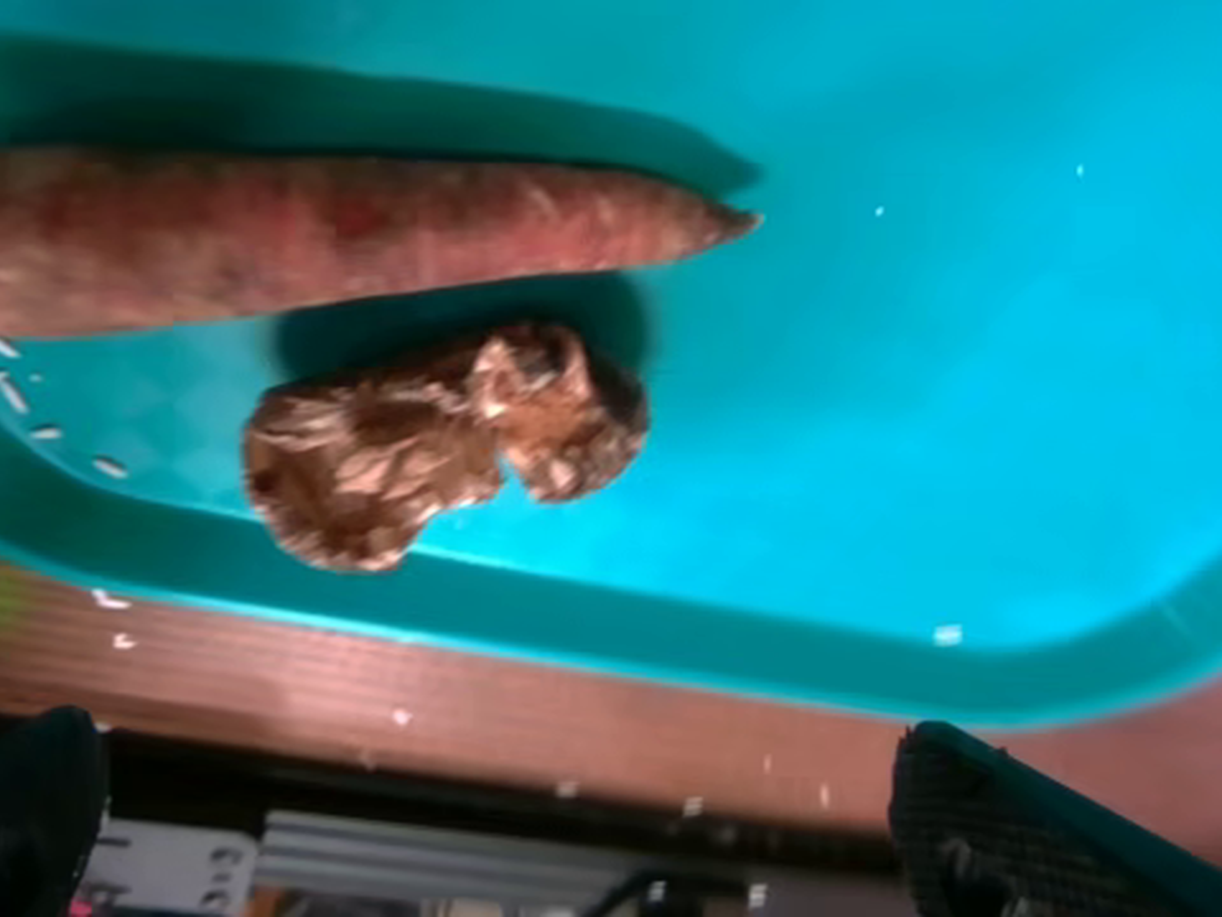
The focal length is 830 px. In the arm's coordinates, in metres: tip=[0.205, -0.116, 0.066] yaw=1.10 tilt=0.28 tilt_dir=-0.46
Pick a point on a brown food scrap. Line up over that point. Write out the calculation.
Brown food scrap: at (378, 444)
Going straight down, the gripper lands at: (498, 426)
Gap right in the picture ≈ -0.020 m
Gap up in the picture ≈ 0.000 m
Picture right, in the arm's axes = (cos(yaw), sin(yaw)) = (cos(1.10), sin(1.10)) = (0.454, 0.891)
Picture up, in the arm's axes = (-sin(yaw), cos(yaw)) = (-0.891, 0.454)
Move = gap right × picture right + gap up × picture up = -0.020 × (0.454, 0.891) + 0.000 × (-0.891, 0.454) = (-0.009, -0.018) m
Target = tip + move = (0.205, -0.116) + (-0.009, -0.018) = (0.196, -0.134) m
Length of the move = √((-0.009)² + (-0.018)²) = 0.02012 m
Lined up before moving (within 0.02 m)? 0.02012 ≥ 0.02, so no
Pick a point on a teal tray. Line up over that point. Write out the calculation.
Teal tray: at (948, 520)
Going straight down, the gripper lands at: (498, 426)
Gap right in the picture ≈ 0.099 m
Gap up in the picture ≈ -0.042 m
Picture right, in the arm's axes = (cos(yaw), sin(yaw)) = (cos(1.10), sin(1.10)) = (0.454, 0.891)
Picture up, in the arm's axes = (-sin(yaw), cos(yaw)) = (-0.891, 0.454)
Move = gap right × picture right + gap up × picture up = 0.099 × (0.454, 0.891) + (-0.042) × (-0.891, 0.454) = (0.082, 0.069) m
Target = tip + move = (0.205, -0.116) + (0.082, 0.069) = (0.287, -0.047) m
Length of the move = √(0.082² + 0.069²) = 0.107 m
Lined up before moving (within 0.02 m)? 0.107 ≥ 0.02, so no
